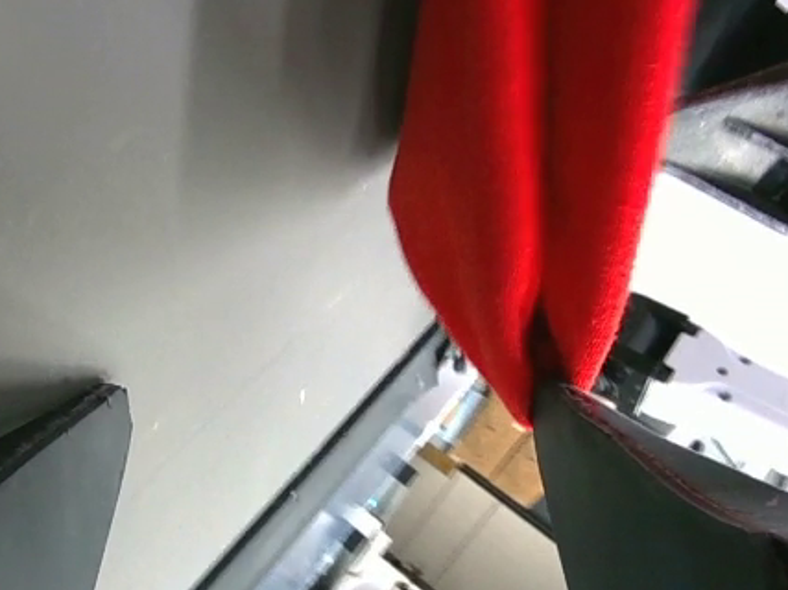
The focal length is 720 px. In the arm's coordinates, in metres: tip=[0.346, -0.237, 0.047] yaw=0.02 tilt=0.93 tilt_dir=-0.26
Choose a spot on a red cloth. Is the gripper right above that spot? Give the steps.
Red cloth: at (549, 118)
Spot straight below the gripper: (198, 302)
Error right in the image ~ 0.055 m
Error up in the image ~ 0.040 m
Image right, in the arm's axes = (cos(yaw), sin(yaw)) = (cos(0.02), sin(0.02)) = (1.000, 0.020)
Image up, in the arm's axes = (-sin(yaw), cos(yaw)) = (-0.020, 1.000)
Move = error right * image right + error up * image up = 0.055 * (1.000, 0.020) + 0.040 * (-0.020, 1.000) = (0.054, 0.041) m
New position = tip + move = (0.346, -0.237) + (0.054, 0.041) = (0.400, -0.196) m
Distance to move = sqrt(0.054**2 + 0.041**2) = 0.068 m
Lined up (within 0.02 m)? 0.068 >= 0.02, so no
